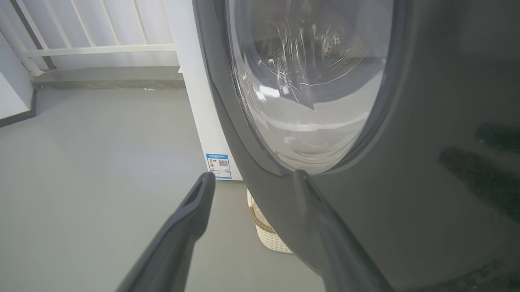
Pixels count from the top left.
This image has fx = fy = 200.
Hey, how wide's the small blue label? Answer in a sentence.
That'd be about 64 millimetres.

Report the depth value at the small blue label. Answer in a sentence.
The depth is 607 millimetres.

